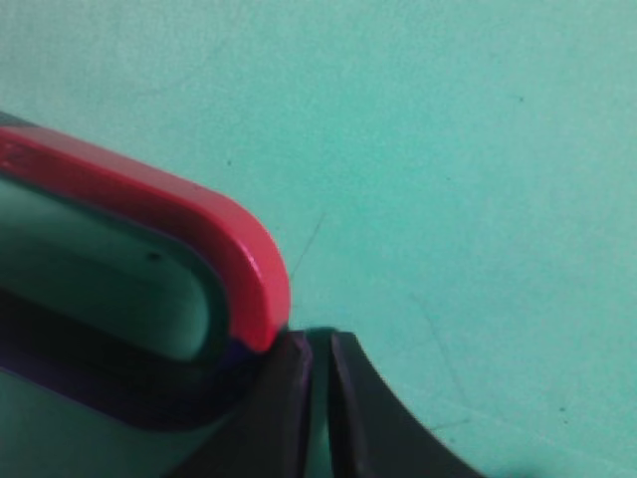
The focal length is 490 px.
Between the spot at pixel (346, 407) and the spot at pixel (488, 232), which is nearer the lens?
=> The spot at pixel (346, 407)
Please estimate how far the spot at pixel (488, 232) lies from the spot at pixel (209, 92). In centimetres, please.
=> 7.2 cm
Where along the depth axis is the spot at pixel (439, 446), counting from the camera? In centimetres, please.
=> 7.2 cm
From this vantage point, how far off is the spot at pixel (279, 188)? In centimetres, please.
=> 11.6 cm
Tell me how far into the scene the spot at pixel (349, 154) sits, measured from the camera. In centimetres, please.
=> 11.3 cm
